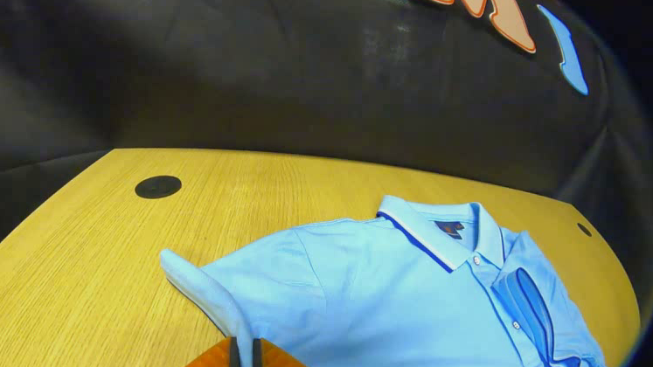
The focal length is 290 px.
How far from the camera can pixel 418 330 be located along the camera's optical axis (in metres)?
0.160

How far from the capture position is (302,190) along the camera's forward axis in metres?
0.295

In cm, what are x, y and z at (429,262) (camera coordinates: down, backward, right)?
(7.3, -22.9, 9.5)

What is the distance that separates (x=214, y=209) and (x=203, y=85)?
0.195 meters

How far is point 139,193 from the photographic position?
23.0 cm

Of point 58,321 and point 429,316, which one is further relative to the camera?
point 429,316

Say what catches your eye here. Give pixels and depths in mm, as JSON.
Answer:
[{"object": "polo shirt", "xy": [390, 319], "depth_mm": 166}]

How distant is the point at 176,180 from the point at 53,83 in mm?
280

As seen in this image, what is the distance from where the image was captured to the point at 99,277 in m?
0.129

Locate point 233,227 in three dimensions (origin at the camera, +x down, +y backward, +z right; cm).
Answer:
(4.0, -21.3, -7.4)

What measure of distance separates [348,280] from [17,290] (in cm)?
24.9

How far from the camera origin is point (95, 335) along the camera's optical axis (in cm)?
9.1

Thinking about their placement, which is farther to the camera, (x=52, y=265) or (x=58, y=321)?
(x=52, y=265)

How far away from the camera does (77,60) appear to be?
0.775ft

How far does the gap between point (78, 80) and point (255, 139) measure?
0.922 feet

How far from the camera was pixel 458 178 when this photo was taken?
459mm

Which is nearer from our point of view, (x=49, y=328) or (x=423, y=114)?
(x=49, y=328)

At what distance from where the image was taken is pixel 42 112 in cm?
24.2
